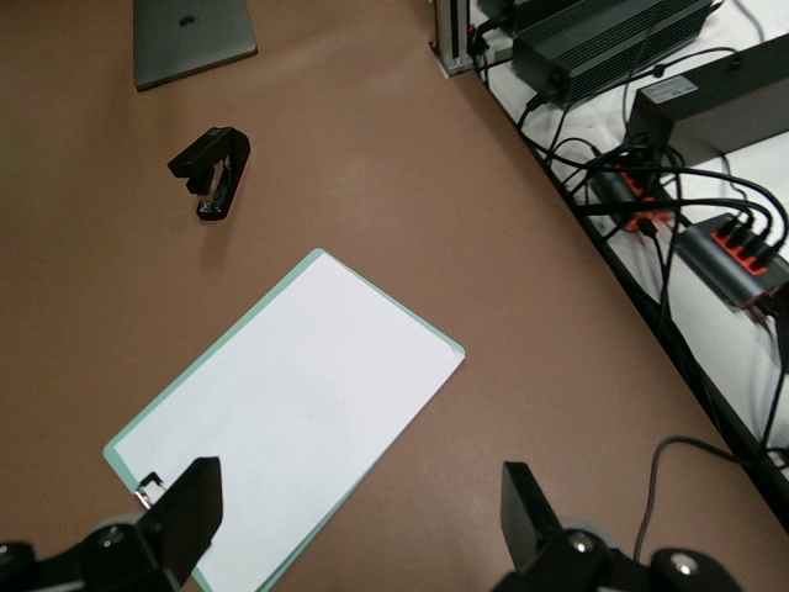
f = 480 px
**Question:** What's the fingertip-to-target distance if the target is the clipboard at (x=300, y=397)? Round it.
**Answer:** 0.32 m

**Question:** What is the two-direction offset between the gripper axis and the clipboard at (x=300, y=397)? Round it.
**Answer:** left by 0.08 m, down by 0.07 m

